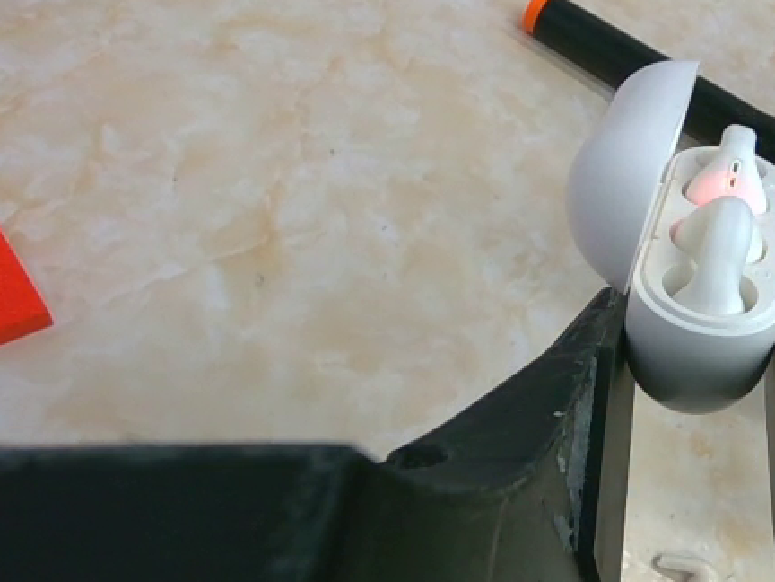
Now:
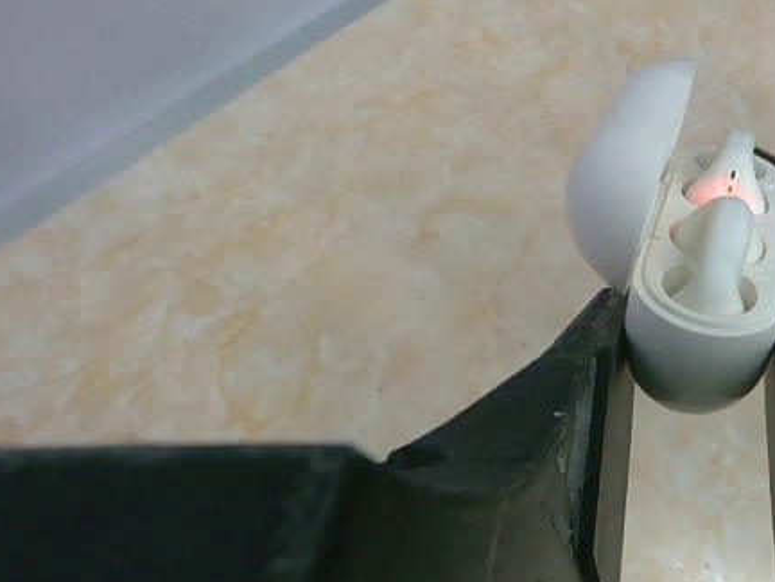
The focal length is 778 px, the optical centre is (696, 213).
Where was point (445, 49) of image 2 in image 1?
out of view
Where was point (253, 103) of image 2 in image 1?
out of view
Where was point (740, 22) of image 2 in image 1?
out of view
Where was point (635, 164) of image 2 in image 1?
moved
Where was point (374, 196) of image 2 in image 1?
[161, 4]
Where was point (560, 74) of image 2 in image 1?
out of view
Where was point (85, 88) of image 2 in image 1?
out of view
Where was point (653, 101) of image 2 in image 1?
moved
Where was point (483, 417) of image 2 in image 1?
on the gripper
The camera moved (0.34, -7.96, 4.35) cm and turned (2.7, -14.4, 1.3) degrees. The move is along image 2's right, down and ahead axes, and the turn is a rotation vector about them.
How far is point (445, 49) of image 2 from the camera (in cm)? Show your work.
Same point in image 1: out of view, so can't triangulate
Estimated depth ~ 54.4 cm
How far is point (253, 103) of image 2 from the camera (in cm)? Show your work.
Same point in image 1: out of view, so can't triangulate
Estimated depth ~ 47.7 cm
